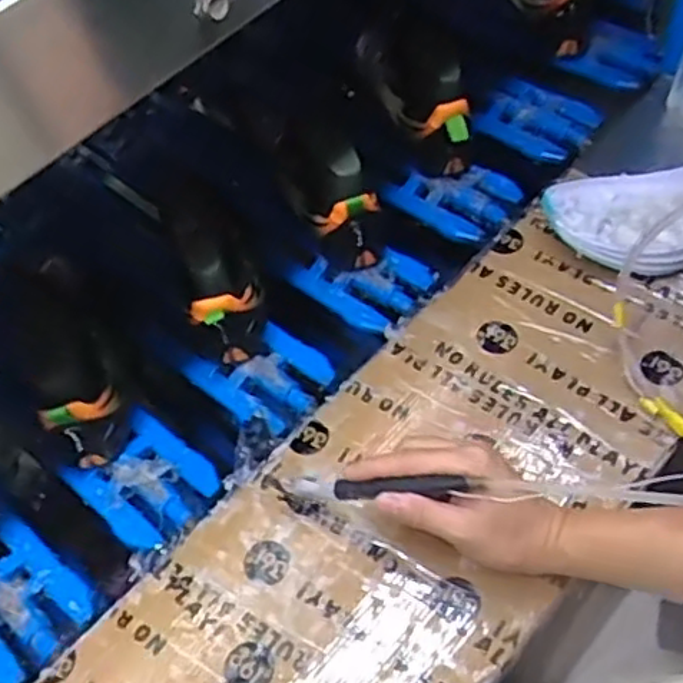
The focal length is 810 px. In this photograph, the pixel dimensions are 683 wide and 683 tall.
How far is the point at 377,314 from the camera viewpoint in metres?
0.777

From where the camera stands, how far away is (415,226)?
0.853 metres

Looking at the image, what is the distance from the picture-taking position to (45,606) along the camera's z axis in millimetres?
636

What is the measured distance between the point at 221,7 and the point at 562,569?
40.2 centimetres

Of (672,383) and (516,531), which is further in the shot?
(672,383)

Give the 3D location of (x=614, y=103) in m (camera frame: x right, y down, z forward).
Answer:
(0.303, -0.263, 0.912)

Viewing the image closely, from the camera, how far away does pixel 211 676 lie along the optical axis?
551mm

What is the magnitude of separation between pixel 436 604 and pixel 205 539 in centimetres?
18.0

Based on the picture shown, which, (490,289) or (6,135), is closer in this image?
(490,289)

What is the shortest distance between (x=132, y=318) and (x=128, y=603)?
327 mm

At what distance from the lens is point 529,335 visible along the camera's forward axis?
2.286ft

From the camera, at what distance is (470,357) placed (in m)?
0.688

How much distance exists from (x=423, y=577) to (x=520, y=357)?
0.212 metres

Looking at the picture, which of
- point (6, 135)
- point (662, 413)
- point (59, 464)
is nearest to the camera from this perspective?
point (662, 413)

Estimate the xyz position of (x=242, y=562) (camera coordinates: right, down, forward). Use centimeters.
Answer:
(-7.4, 16.6, 60.1)

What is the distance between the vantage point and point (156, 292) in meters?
0.827

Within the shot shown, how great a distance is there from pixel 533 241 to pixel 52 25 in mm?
530

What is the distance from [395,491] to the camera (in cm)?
54.4

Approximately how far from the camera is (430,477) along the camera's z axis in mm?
538

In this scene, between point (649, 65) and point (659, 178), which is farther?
point (649, 65)

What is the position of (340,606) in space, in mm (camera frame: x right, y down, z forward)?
(-1, 190, 573)

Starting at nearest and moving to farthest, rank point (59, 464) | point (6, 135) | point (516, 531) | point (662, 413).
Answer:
point (516, 531)
point (662, 413)
point (59, 464)
point (6, 135)

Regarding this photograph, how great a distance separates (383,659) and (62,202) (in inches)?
20.46
